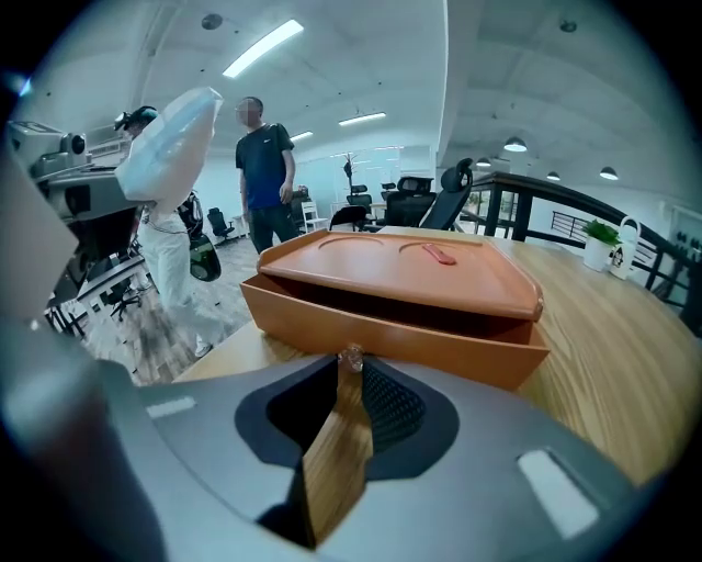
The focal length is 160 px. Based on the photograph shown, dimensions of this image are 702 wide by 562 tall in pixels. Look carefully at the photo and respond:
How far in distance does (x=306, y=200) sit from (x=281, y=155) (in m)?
2.962

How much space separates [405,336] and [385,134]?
575.3 centimetres

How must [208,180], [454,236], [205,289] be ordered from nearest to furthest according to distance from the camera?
[454,236] → [205,289] → [208,180]

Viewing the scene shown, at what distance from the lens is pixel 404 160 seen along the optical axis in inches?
168.27

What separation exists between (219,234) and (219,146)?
258.7cm

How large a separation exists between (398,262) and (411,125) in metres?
5.697

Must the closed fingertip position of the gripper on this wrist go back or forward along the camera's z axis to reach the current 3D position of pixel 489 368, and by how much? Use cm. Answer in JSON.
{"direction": "back", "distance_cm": 1.9}

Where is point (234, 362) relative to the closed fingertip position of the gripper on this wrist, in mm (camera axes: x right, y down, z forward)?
(-115, 39, 35)

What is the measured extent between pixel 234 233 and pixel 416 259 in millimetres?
6047

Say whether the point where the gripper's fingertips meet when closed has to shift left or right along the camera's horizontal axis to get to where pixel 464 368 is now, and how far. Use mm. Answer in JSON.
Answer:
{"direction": "right", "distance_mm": 87}

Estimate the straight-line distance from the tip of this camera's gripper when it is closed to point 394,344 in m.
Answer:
0.037

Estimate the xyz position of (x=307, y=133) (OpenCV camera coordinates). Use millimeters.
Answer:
(-1257, -4114, 3875)

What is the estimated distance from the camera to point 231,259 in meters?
2.971

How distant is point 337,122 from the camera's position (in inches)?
156.73

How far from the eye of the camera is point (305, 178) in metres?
5.006

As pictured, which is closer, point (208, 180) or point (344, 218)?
point (344, 218)

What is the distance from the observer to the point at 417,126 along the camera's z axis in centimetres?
357.3

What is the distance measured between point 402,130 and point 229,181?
5.416m

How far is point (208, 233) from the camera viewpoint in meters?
3.932

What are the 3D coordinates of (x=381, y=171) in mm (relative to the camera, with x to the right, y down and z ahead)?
(919, -3168, 4572)

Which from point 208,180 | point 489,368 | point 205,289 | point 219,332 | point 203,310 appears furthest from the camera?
point 208,180

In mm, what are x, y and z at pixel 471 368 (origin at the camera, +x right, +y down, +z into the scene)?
(85, 66, 93)

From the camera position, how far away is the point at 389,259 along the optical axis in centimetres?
16.2

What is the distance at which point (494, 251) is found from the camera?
148 millimetres

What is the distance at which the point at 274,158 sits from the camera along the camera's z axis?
41.40 inches

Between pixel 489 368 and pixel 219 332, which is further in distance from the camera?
pixel 219 332
